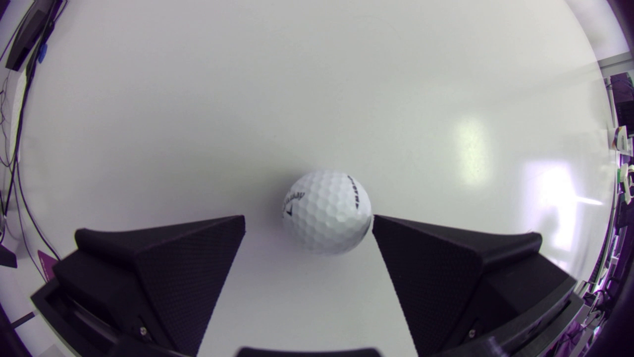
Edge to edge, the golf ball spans 4.1 cm.
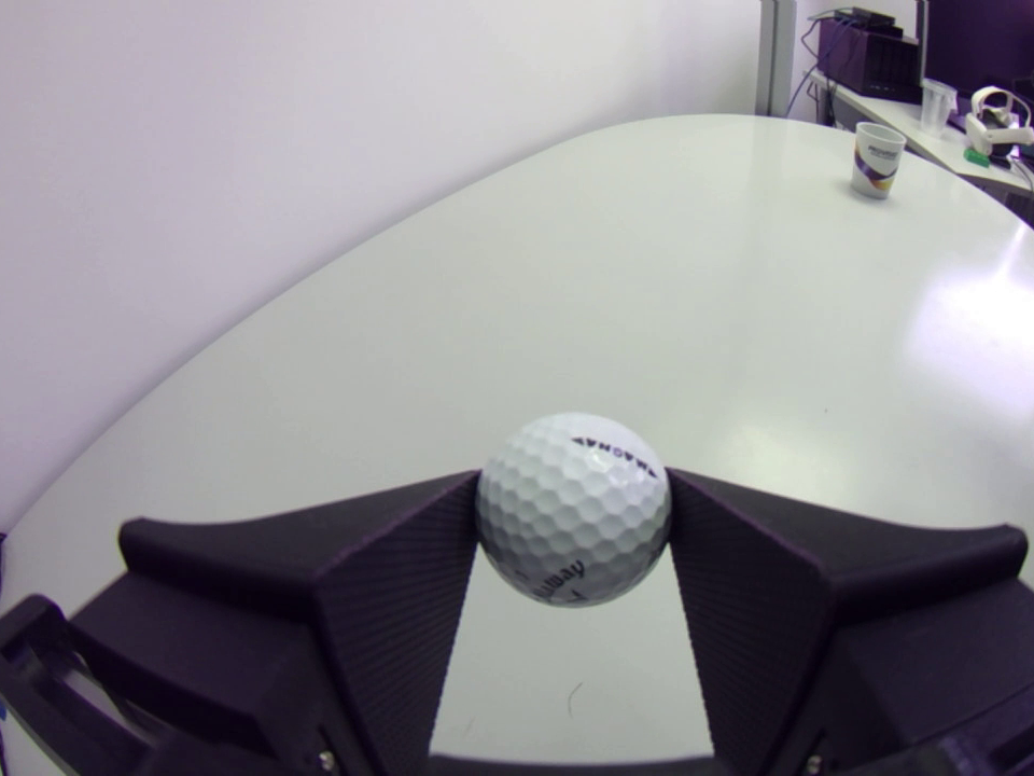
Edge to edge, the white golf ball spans 4.9 cm.
